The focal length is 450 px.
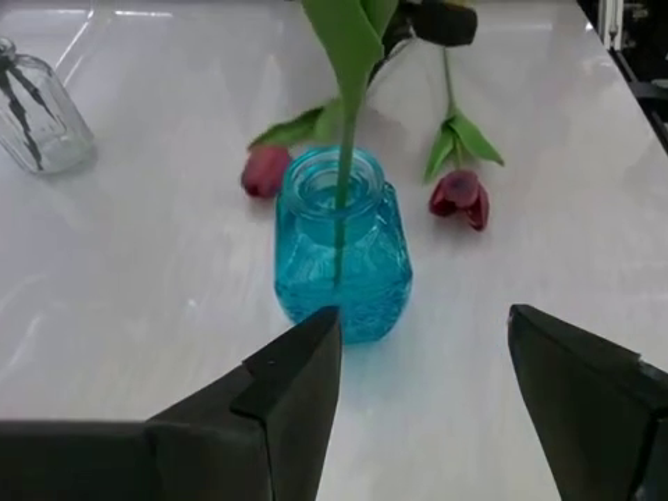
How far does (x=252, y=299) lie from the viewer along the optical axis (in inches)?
12.66

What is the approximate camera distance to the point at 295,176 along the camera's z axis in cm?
21.2

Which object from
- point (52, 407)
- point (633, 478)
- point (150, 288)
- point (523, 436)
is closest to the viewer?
point (633, 478)

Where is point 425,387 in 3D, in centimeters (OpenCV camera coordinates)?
(5.7, 8.5, 27.4)

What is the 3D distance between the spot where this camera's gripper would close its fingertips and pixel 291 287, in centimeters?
12.8

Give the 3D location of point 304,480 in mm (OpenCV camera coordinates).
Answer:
(-5, 40, 79)

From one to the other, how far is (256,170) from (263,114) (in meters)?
0.099

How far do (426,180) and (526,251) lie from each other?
0.338ft

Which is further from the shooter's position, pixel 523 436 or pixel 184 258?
pixel 184 258

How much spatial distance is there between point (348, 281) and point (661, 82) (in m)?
0.681

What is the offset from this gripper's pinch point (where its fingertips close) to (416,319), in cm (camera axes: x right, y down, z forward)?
(3.5, 2.7, 19.4)

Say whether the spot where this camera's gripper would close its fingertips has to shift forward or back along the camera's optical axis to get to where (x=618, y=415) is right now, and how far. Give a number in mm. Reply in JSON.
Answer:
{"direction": "back", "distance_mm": 48}

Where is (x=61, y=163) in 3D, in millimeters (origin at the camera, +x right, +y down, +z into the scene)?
(-225, -72, 399)

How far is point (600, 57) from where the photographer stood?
46.9 cm

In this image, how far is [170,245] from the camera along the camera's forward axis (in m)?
0.355

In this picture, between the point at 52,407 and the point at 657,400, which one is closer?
the point at 657,400

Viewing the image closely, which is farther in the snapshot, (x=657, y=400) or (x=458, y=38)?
(x=458, y=38)

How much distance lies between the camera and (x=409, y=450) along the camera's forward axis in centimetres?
25.3

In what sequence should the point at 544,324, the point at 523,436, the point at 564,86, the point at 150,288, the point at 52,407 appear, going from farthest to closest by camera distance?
the point at 564,86 > the point at 150,288 > the point at 52,407 > the point at 523,436 > the point at 544,324

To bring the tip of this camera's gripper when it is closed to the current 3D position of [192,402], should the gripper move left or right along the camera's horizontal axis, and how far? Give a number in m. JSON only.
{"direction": "left", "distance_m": 0.042}

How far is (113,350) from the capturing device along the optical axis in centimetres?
30.7

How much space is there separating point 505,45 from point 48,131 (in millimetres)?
457

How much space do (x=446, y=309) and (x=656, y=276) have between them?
16.0cm

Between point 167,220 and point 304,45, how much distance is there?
270 millimetres

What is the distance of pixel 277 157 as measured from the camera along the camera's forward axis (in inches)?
14.72

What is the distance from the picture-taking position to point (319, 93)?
0.458 m

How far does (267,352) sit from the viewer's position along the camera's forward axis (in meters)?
0.081
